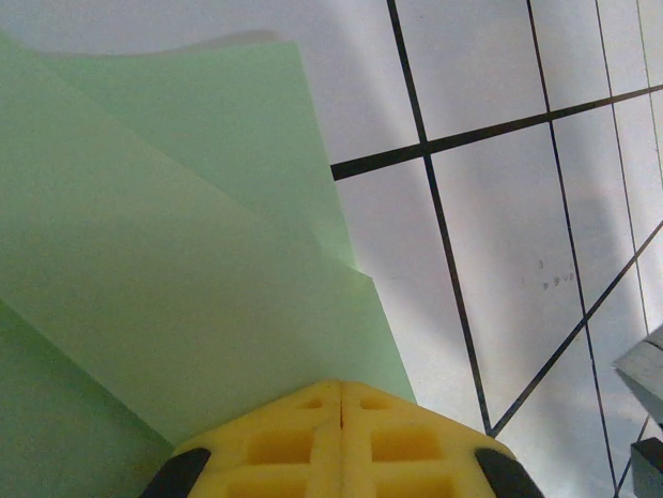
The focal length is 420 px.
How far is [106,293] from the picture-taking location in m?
0.066

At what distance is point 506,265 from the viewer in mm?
158

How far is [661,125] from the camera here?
0.339 meters

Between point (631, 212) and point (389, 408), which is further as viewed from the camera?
point (631, 212)

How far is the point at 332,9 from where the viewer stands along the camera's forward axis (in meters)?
0.107

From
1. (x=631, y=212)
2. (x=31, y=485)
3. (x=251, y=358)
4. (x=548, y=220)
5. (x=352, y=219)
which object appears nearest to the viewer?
(x=31, y=485)

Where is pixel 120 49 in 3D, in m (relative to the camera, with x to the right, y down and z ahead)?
(-0.037, -0.035, 0.073)

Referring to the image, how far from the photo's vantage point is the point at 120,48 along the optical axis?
0.239ft

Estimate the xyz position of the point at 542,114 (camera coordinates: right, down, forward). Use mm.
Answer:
(94, -60, 188)

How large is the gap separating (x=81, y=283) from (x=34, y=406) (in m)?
0.019

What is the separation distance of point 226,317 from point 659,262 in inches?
13.75

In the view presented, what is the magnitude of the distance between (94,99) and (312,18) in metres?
0.058

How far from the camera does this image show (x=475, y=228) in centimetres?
14.6

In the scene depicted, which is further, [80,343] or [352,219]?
[352,219]

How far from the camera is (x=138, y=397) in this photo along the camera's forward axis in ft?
0.226

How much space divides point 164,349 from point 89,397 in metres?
0.013

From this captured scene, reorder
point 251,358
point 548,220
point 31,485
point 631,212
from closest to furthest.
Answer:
point 31,485 → point 251,358 → point 548,220 → point 631,212

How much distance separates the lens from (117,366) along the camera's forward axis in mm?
67

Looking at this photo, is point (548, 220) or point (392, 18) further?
point (548, 220)

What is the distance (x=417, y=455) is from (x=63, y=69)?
0.087 metres

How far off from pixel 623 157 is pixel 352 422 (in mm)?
279

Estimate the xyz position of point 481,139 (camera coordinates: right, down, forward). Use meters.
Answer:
(0.054, -0.039, 0.152)

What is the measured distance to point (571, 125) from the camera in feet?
0.688
